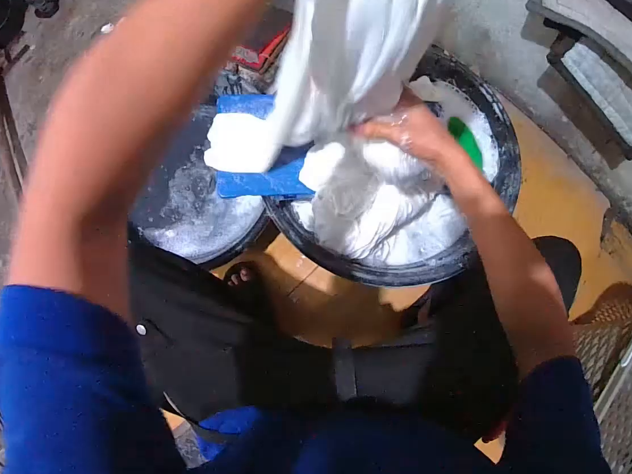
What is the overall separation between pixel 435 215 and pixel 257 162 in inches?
15.08

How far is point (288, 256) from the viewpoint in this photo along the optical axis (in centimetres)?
84.2

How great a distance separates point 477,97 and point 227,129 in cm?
53.7

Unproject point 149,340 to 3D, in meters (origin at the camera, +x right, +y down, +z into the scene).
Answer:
(-0.218, 0.144, 0.411)

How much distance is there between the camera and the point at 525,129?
843mm

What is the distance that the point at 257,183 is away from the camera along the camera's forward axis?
605 mm

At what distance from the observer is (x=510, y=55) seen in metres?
0.736

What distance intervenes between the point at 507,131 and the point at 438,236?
0.874ft

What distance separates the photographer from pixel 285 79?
0.411 meters

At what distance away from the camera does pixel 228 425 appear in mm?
423

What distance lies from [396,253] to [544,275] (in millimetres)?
405

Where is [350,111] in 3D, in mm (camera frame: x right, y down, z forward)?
(34, -121, 321)

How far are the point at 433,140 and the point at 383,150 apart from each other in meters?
0.069

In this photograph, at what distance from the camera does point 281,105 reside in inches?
18.48

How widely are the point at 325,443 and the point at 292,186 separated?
1.400 ft

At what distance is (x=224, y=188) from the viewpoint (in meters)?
0.607

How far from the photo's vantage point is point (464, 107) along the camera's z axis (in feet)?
2.268

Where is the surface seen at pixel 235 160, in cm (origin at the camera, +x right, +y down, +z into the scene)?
(-14.2, -13.4, 59.6)
